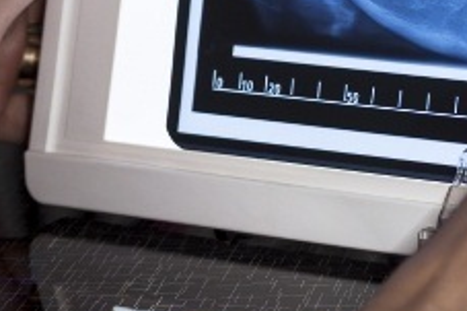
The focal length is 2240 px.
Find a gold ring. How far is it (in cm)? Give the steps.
Location: (31, 58)
Endpoints: (25, 91), (36, 23)
Size in the image = √((36 − 25)² + (91 − 23)²) = 69 px
True size ≈ 2.3 cm
Distance from the camera = focal length × true size / size in the image = 2240 × 2.3 / 69 = 74.7 cm
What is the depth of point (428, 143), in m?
0.65
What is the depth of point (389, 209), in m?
0.65
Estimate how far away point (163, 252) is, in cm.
71.6
